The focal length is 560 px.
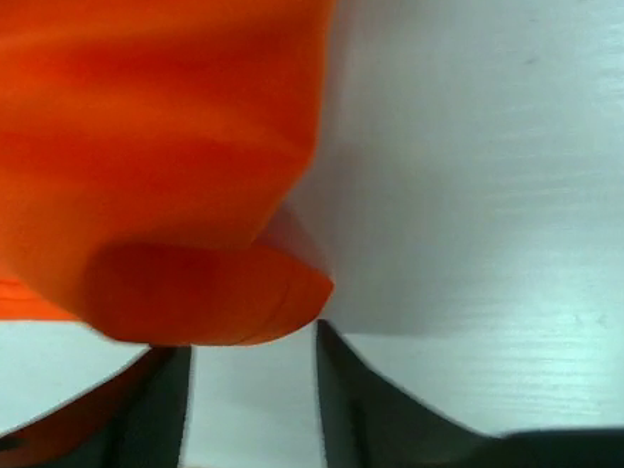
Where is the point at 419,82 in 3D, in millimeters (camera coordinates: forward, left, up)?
(109, -20, 29)

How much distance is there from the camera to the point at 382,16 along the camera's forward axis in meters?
0.10

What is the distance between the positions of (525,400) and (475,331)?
0.091ft

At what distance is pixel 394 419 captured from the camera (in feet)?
0.27

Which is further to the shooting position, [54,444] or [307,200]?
[307,200]

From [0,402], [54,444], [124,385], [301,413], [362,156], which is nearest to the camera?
[54,444]

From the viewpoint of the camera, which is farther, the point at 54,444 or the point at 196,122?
the point at 196,122

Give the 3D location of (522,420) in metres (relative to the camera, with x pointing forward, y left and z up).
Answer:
(0.157, -0.058, -0.052)

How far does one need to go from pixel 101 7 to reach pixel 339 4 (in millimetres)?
45

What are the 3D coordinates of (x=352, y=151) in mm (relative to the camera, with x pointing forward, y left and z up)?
(121, -8, 18)

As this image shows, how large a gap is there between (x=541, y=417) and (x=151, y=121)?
0.418ft

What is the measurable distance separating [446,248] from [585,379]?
5.2 centimetres

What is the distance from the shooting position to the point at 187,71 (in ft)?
0.34

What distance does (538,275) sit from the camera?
12.7 cm

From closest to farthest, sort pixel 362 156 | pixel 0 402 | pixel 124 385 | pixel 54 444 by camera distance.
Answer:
1. pixel 54 444
2. pixel 124 385
3. pixel 362 156
4. pixel 0 402

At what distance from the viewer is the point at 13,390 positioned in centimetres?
22.6

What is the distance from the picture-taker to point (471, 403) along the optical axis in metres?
0.16

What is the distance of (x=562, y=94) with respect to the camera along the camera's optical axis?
0.10 metres

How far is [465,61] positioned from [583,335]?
0.237 feet

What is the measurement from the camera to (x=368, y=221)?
0.428 ft

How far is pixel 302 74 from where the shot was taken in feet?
0.34

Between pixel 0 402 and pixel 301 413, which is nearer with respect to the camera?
pixel 301 413

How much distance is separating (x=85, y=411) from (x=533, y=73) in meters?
0.10
